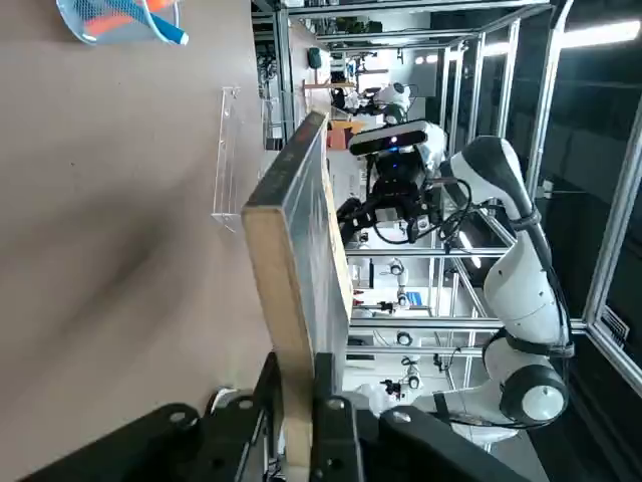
Prompt: Which one is more in the foreground, the spot at pixel column 38, row 111 or the book at column 301, row 281?
Response: The book at column 301, row 281

Prompt: Tell me the distance from the viewpoint to the spot at pixel column 247, row 154. Measure in cm. Roughly is fine. Don't use digits.
Response: One hundred ten centimetres

Prompt: Need to know the nearer one: the spot at pixel column 313, row 337 or the spot at pixel column 152, row 439.
Response: The spot at pixel column 152, row 439

Prompt: Depth of the spot at pixel column 172, row 463 from the viewer? Measure in cm. Roughly is fine. Don't use digits.
Response: Ten centimetres

Prompt: So how far is the book at column 301, row 281 from the spot at pixel column 152, row 439? Measure in cm. Roughly is fine. Don't use digits.
Response: Five centimetres

Prompt: The spot at pixel column 459, row 180 vs the spot at pixel column 214, row 427, which is nearer the lens?
Response: The spot at pixel column 214, row 427

Prompt: How far apart, point to point, are the spot at pixel column 172, row 463 and the spot at pixel column 313, row 337? Measure in cm. Roughly is fine. Don't use digits.
Response: Five centimetres

